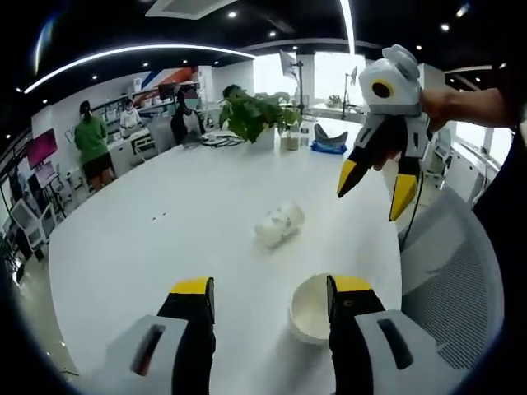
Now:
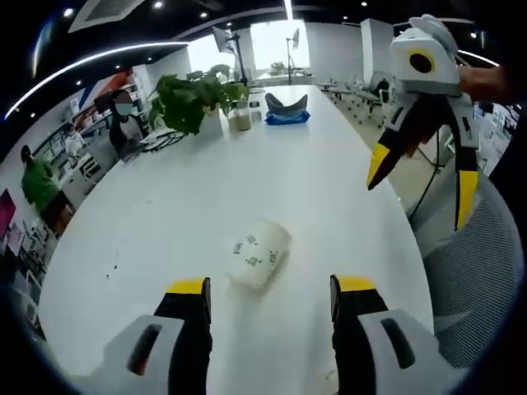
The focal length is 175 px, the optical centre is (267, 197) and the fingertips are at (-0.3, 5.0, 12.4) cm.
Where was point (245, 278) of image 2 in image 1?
[267, 230]
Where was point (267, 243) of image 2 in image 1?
[288, 212]
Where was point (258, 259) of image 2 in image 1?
[279, 220]
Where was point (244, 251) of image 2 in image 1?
[271, 214]
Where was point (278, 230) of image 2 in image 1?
[297, 208]
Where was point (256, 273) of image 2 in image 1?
[275, 229]
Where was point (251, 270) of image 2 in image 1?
[273, 227]
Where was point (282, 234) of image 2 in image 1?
[298, 212]
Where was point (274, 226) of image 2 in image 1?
[295, 204]
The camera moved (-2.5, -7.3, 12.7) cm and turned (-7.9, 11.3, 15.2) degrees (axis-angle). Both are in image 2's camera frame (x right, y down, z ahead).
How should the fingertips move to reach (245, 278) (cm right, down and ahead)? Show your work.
Match in image 1: (267, 230)
Lens distortion: too large to triangulate
Depth ≈ 19.0 cm
Right of the camera ≈ -2.6 cm
Down from the camera ≈ 9.5 cm
Offset = (right, down, depth) - fingertips = (-2.6, 9.5, 19.0) - (-0.3, 5.0, 12.4) = (-2.3, 4.5, 6.6) cm
Between the fingers? no
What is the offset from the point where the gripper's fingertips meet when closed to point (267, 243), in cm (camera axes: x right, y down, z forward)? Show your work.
Match in image 1: (288, 212)
Lens distortion: small
Without the rotation = (288, 212) rotated by (7.9, -11.3, -15.2) degrees = (254, 187)
Parallax in y = 187 - 243 = -56 px
Pixels from centre = 187 - 197 = -10 px
Depth = (focal length · move down - pixels from centre · move ahead) / parallax = (175 · (-7.3) - (-10) · 12.7) / (-56) = (-1277.5 - (-127)) / (-56) = -1150.5 / (-56) = 20.5 cm
Right of the camera = (x - centre x) · depth / focal length = (267 - 267) · 20.5 / 175 = 0.0 cm
Down from the camera = (y - centre y) · depth / focal length = (243 - 197) · 20.5 / 175 = 5.4 cm
Offset = (right, down, depth) - fingertips = (0.0, 5.4, 20.5) - (-0.3, 5.0, 12.4) = (0.3, 0.4, 8.1) cm
Between the fingers? no
